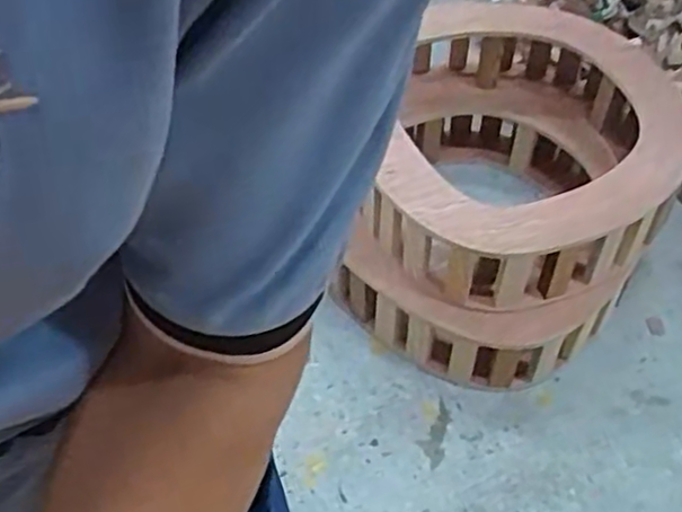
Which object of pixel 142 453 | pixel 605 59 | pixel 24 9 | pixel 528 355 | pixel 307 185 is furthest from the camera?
pixel 605 59

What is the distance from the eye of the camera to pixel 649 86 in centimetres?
149.9

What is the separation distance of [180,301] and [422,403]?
3.691 feet

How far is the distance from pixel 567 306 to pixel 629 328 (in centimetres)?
22.8

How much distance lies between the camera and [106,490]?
0.925 feet

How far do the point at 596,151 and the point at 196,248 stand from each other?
1.425 m

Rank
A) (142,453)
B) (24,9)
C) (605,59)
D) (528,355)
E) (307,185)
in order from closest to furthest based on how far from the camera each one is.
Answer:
1. (24,9)
2. (307,185)
3. (142,453)
4. (528,355)
5. (605,59)

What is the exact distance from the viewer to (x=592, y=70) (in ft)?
5.398

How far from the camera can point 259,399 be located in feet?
0.949

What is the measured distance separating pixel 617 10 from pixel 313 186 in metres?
2.001

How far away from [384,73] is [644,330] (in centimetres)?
134.4

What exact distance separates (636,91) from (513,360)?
2.009 feet

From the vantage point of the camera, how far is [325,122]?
0.231 m

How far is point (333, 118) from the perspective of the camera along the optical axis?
0.231 m

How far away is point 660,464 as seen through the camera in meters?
1.254

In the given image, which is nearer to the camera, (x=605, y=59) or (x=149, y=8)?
(x=149, y=8)

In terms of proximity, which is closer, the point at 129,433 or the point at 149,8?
the point at 149,8

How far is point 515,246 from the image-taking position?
1165 mm

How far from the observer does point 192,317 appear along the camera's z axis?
255 millimetres

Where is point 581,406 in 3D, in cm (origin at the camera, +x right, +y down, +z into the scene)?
(43.2, 27.0, 132.4)

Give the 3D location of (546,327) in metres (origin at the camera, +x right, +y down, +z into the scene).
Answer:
(0.354, 0.123, 1.285)

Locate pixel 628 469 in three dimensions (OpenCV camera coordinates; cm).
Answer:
(49.2, 36.5, 124.5)
